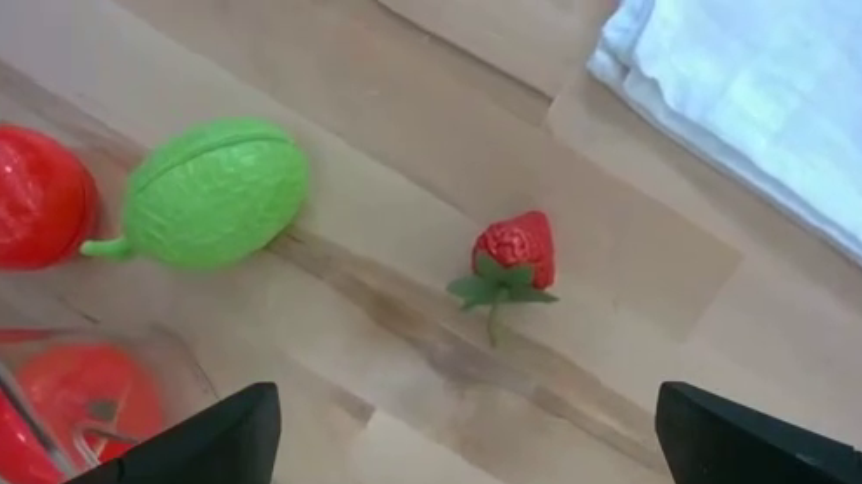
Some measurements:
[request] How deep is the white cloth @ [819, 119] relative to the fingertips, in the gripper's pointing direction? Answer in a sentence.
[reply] Projected onto the approach axis, the distance from the fingertips to the white cloth @ [819, 119] comes to 12.9 cm.
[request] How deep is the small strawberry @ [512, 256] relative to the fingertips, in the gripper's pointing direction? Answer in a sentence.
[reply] Projected onto the approach axis, the distance from the fingertips to the small strawberry @ [512, 256] comes to 9.9 cm.
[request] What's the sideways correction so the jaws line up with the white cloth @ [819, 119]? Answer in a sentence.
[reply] Lining my fingers up with the white cloth @ [819, 119] takes a sideways move of 13.7 cm to the right.
